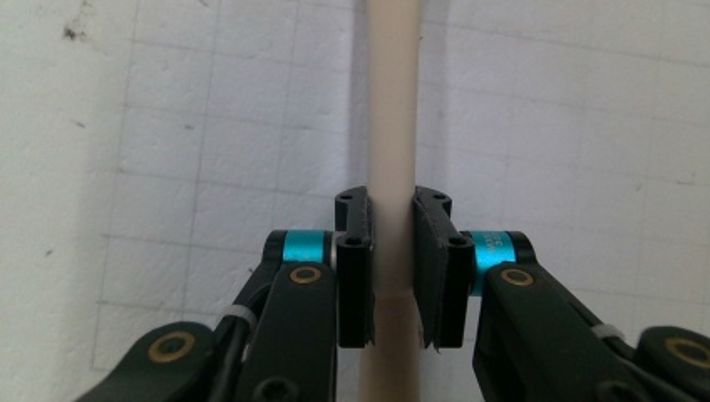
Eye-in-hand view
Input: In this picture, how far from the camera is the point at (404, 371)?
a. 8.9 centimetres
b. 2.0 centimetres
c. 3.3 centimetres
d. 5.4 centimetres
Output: a
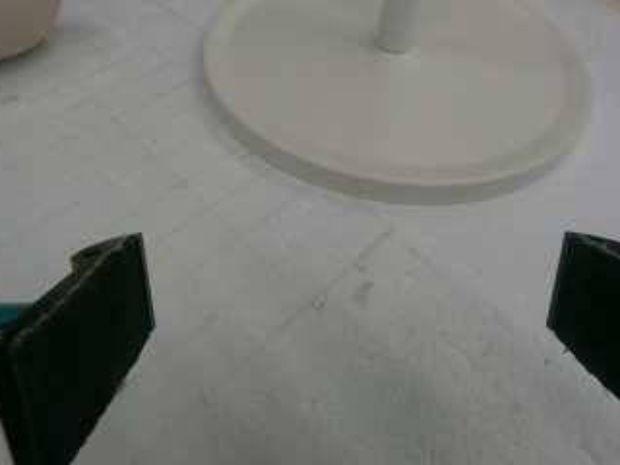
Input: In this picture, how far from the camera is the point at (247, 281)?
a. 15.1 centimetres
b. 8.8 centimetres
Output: a
